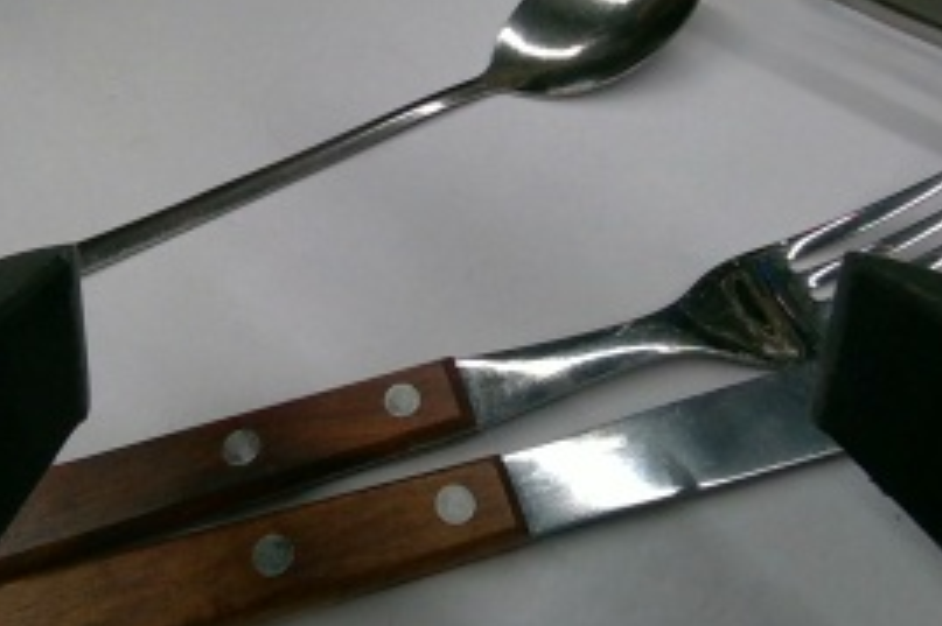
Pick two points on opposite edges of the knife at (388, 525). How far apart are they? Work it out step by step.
True size ~ 1.3 cm
Edge pixels: (378, 488), (403, 579)
Apparent size = sqrt((403 - 378)**2 + (579 - 488)**2) = 94 px
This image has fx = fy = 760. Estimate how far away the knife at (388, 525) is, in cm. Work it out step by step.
Depth = focal length * true size / apparent size = 760 * 1.3 / 94 = 10.5 cm
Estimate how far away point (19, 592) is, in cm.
10.6
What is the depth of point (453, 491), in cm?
11.2
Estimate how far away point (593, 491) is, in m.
0.11
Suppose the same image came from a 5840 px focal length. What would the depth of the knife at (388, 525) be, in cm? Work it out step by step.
Depth = focal length * true size / apparent size = 5840 * 1.3 / 94 = 80.8 cm
